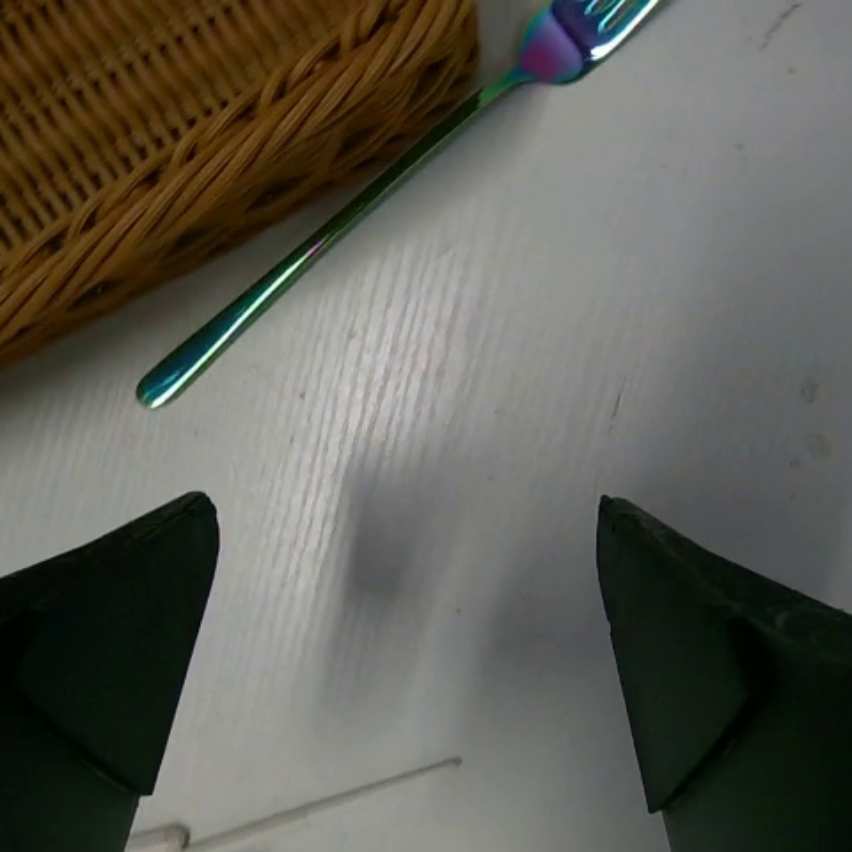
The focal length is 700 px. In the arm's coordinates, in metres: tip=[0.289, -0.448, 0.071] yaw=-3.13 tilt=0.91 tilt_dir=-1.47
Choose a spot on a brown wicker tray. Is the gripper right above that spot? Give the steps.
Brown wicker tray: pixel (77, 149)
Where the gripper would land: (435, 492)
Error right in the image ≈ -0.113 m
Error up in the image ≈ 0.106 m
Image right, in the arm's axes = (cos(yaw), sin(yaw)) = (cos(-3.13), sin(-3.13)) = (-1.000, -0.012)
Image up, in the arm's axes = (-sin(yaw), cos(yaw)) = (0.012, -1.000)
Move = error right × image right + error up × image up = -0.113 × (-1.000, -0.012) + 0.106 × (0.012, -1.000) = (0.114, -0.105) m
Goal = tip + move = (0.289, -0.448) + (0.114, -0.105) = (0.403, -0.553) m
Distance to move = √(0.114² + (-0.105)²) = 0.155 m
Lined up (within 0.02 m)? 0.155 ≥ 0.02, so no
